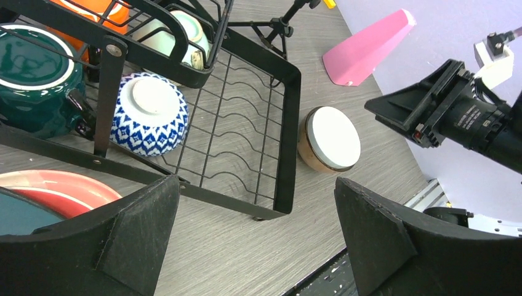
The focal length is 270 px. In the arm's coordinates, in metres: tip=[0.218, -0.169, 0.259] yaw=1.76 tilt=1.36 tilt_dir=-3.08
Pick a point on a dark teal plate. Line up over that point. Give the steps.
Dark teal plate: pixel (26, 216)
Where the gripper would land: (161, 235)
Offset right in the picture ≈ -0.127 m
Offset up in the picture ≈ -0.001 m
Picture right, in the arm's axes = (cos(yaw), sin(yaw)) = (cos(1.76), sin(1.76)) = (-0.188, 0.982)
Picture up, in the arm's axes = (-sin(yaw), cos(yaw)) = (-0.982, -0.188)
Move = offset right * picture right + offset up * picture up = -0.127 * (-0.188, 0.982) + (-0.001) * (-0.982, -0.188) = (0.025, -0.125) m
Target = tip + move = (0.218, -0.169) + (0.025, -0.125) = (0.243, -0.294) m
Length of the move = sqrt(0.025^2 + (-0.125)^2) = 0.127 m
Lined up to begin with (within 0.02 m)? 0.127 >= 0.02, so no
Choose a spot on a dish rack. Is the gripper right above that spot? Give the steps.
Dish rack: pixel (231, 163)
Where the gripper would land: (161, 235)
Offset right in the picture ≈ 0.090 m
Offset up in the picture ≈ 0.117 m
Picture right, in the arm's axes = (cos(yaw), sin(yaw)) = (cos(1.76), sin(1.76)) = (-0.188, 0.982)
Picture up, in the arm's axes = (-sin(yaw), cos(yaw)) = (-0.982, -0.188)
Move = offset right * picture right + offset up * picture up = 0.090 * (-0.188, 0.982) + 0.117 * (-0.982, -0.188) = (-0.132, 0.066) m
Target = tip + move = (0.218, -0.169) + (-0.132, 0.066) = (0.086, -0.103) m
Length of the move = sqrt((-0.132)^2 + 0.066^2) = 0.148 m
Lined up (within 0.02 m)? 0.148 >= 0.02, so no
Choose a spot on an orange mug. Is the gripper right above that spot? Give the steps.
Orange mug: pixel (118, 15)
Where the gripper would land: (161, 235)
Offset right in the picture ≈ -0.105 m
Offset up in the picture ≈ 0.218 m
Picture right, in the arm's axes = (cos(yaw), sin(yaw)) = (cos(1.76), sin(1.76)) = (-0.188, 0.982)
Picture up, in the arm's axes = (-sin(yaw), cos(yaw)) = (-0.982, -0.188)
Move = offset right * picture right + offset up * picture up = -0.105 * (-0.188, 0.982) + 0.218 * (-0.982, -0.188) = (-0.194, -0.144) m
Target = tip + move = (0.218, -0.169) + (-0.194, -0.144) = (0.024, -0.313) m
Length of the move = sqrt((-0.194)^2 + (-0.144)^2) = 0.242 m
Lined up (within 0.02 m)? 0.242 >= 0.02, so no
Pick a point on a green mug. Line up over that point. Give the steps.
Green mug: pixel (46, 109)
Where the gripper would land: (161, 235)
Offset right in the picture ≈ -0.140 m
Offset up in the picture ≈ 0.097 m
Picture right, in the arm's axes = (cos(yaw), sin(yaw)) = (cos(1.76), sin(1.76)) = (-0.188, 0.982)
Picture up, in the arm's axes = (-sin(yaw), cos(yaw)) = (-0.982, -0.188)
Move = offset right * picture right + offset up * picture up = -0.140 * (-0.188, 0.982) + 0.097 * (-0.982, -0.188) = (-0.069, -0.156) m
Target = tip + move = (0.218, -0.169) + (-0.069, -0.156) = (0.149, -0.325) m
Length of the move = sqrt((-0.069)^2 + (-0.156)^2) = 0.171 m
Lined up to begin with (within 0.02 m)? 0.171 >= 0.02, so no
